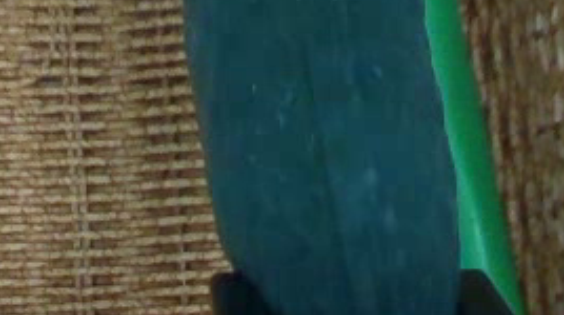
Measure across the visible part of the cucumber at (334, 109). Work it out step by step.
Actual size ≈ 3.5 cm
Opposite edges: (200, 131), (439, 92)
Apparent size = √((439 − 200)² + (131 − 92)²) = 242 px
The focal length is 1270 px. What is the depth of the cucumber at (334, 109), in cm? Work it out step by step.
Distance from the camera = focal length × actual size / apparent size = 1270 × 3.5 / 242 = 18.4 cm
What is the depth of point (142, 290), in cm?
34.1
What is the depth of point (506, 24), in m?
0.307
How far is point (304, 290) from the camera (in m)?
0.176
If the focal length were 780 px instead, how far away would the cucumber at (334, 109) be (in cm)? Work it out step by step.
Distance from the camera = focal length × actual size / apparent size = 780 × 3.5 / 242 = 11.3 cm
